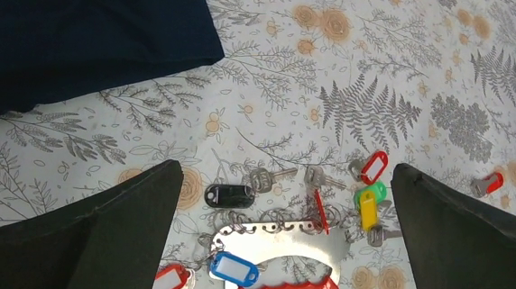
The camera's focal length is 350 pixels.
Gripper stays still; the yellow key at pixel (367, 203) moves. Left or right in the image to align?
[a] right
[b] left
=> b
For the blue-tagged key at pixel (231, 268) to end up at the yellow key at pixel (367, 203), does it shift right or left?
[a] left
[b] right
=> b
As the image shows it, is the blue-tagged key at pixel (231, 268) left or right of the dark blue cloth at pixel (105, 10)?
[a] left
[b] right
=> b
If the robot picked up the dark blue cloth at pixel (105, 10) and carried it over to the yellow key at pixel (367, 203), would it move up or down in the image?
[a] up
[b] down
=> b
